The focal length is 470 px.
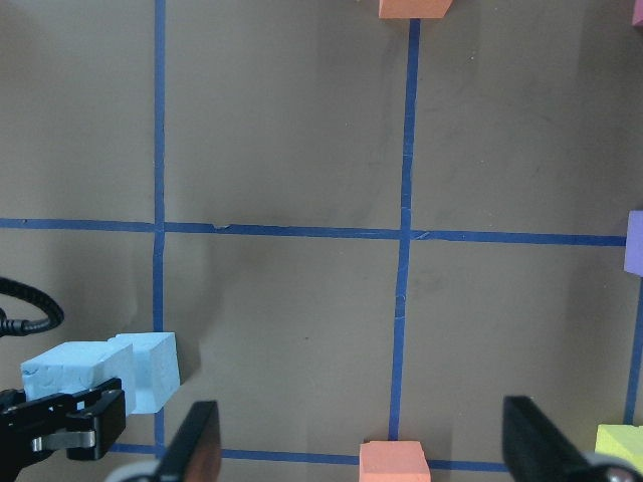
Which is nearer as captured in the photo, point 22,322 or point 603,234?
point 22,322

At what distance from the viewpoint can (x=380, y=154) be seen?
450mm

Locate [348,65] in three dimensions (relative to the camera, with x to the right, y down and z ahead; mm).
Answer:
(23, -166, 442)

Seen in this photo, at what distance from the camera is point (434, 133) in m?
0.446

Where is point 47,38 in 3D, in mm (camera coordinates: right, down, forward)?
(-268, -197, 452)

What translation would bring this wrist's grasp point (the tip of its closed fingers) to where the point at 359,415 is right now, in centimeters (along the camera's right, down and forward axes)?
(2.5, 12.1, 32.0)

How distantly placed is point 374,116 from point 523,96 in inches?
5.56

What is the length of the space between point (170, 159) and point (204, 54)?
0.345ft

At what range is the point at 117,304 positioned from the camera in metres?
0.478

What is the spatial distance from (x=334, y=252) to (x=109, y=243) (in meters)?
0.227

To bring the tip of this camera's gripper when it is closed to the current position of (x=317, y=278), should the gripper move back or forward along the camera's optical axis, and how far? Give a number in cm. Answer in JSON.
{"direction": "forward", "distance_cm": 30.6}

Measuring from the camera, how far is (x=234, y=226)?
46.4 cm

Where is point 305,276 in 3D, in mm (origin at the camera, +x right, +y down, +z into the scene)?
(-18, 36, 466)

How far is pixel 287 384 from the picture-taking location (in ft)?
1.573

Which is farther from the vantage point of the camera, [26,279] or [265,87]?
[26,279]

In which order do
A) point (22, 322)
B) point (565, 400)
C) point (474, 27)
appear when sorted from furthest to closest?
point (565, 400) → point (474, 27) → point (22, 322)

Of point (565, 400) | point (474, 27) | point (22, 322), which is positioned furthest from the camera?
point (565, 400)

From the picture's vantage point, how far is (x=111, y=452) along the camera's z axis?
49.8 cm

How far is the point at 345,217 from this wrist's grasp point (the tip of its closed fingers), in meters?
0.309

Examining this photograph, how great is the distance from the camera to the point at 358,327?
18.50 inches

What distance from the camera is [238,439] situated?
0.489 m

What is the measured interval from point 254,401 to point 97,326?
17.9cm

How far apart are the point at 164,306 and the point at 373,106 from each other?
0.288 m

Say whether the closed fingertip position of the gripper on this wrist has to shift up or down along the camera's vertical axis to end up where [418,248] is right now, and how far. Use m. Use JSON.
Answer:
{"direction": "up", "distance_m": 0.050}

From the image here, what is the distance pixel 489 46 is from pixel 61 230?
455mm

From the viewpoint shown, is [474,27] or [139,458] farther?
[139,458]

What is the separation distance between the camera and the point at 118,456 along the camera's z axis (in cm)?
49.8
